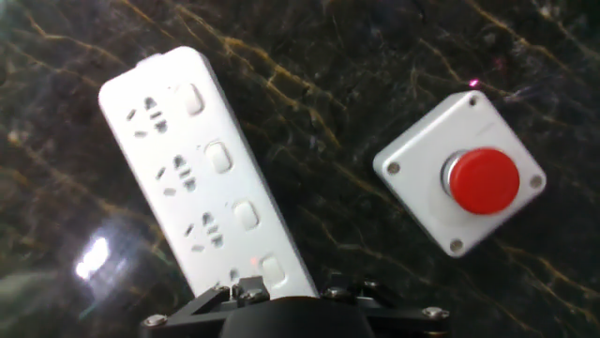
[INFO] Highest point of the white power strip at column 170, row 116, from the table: 0.03 m
